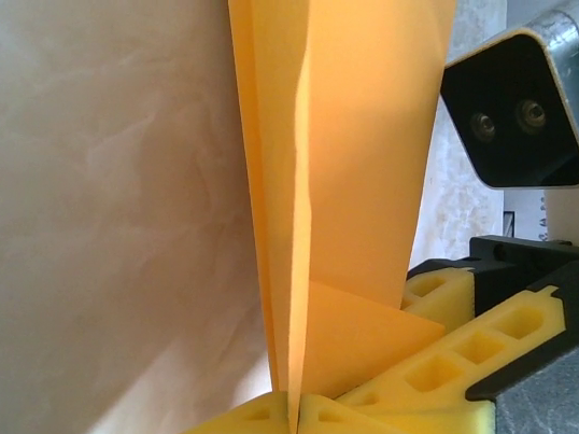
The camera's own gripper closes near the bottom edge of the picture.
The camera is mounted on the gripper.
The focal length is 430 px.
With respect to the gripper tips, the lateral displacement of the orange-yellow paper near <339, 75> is 1.1 centimeters to the right.
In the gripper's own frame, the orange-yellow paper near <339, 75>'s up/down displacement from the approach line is 6.8 centimeters up.
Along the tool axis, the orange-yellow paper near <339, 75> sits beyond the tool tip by 4.4 centimeters.
